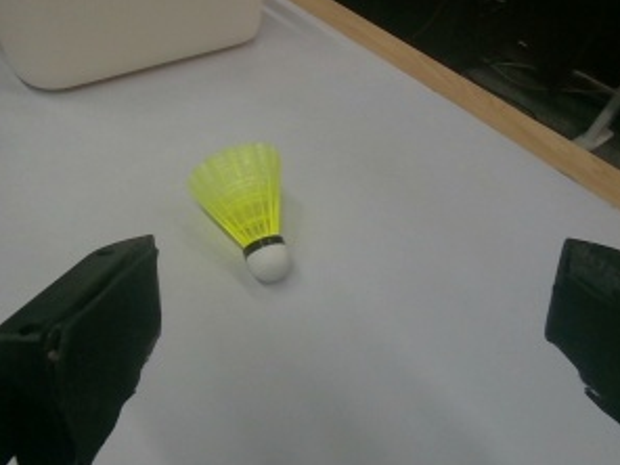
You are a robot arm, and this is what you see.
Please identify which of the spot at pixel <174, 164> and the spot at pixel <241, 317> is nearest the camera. The spot at pixel <241, 317>
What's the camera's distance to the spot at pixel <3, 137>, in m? 0.335 meters
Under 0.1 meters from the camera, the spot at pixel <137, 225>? No
